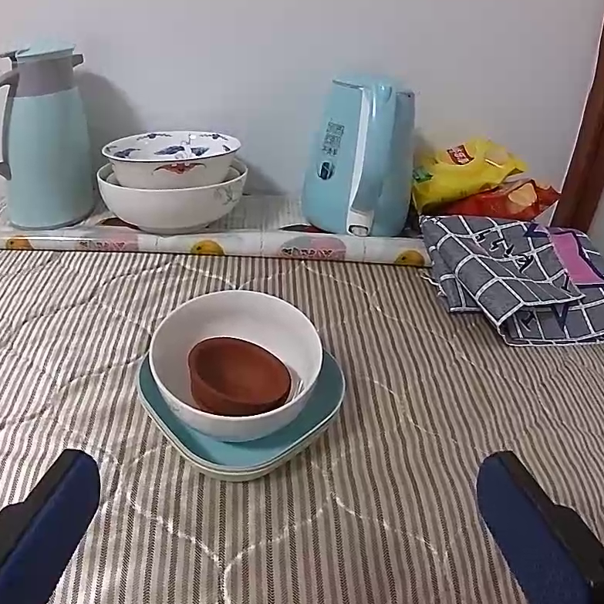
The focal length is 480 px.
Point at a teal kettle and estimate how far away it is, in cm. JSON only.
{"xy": [45, 135], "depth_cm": 50.3}
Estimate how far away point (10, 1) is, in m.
0.476
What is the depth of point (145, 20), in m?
0.537
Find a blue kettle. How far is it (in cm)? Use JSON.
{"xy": [358, 177], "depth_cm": 54.0}
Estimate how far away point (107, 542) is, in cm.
27.8
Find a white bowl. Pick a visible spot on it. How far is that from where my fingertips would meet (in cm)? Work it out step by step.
Where the fingertips would meet: pixel (287, 445), depth: about 13.1 cm
White bowl: pixel (264, 319), depth: about 37.0 cm
Ahead = object depth - fingertip depth = 37.0 - 13.1 = 23.9 cm
Right of the fingertips: about -1.8 cm
Down from the fingertips: about -3.6 cm
Distance = sqrt(ahead^2 + right^2 + down^2) = sqrt(23.9^2 + (-1.8)^2 + (-3.6)^2) = 24.2 cm
